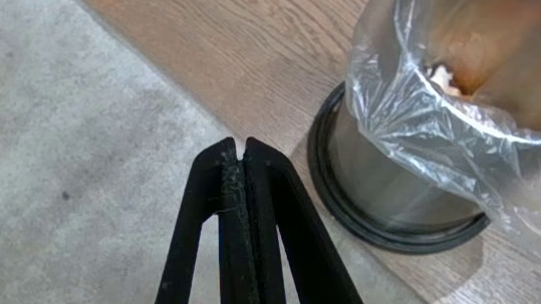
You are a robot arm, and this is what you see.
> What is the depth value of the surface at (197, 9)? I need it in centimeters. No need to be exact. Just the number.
87
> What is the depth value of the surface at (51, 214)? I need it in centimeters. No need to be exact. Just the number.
74
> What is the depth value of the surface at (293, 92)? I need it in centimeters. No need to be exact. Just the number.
83
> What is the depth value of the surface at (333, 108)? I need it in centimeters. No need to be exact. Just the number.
80
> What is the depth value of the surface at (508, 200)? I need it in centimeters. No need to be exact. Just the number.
50
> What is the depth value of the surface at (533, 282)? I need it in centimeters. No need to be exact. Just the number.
77
